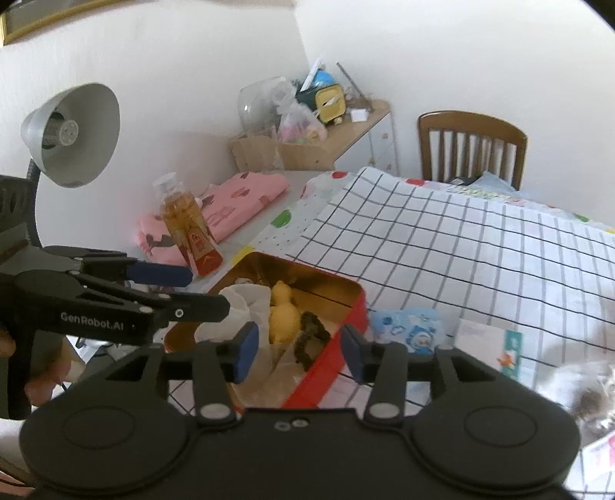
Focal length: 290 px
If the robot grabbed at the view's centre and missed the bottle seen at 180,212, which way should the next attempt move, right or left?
Left.

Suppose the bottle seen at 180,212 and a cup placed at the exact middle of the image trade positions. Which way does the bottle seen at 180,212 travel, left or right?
Right.

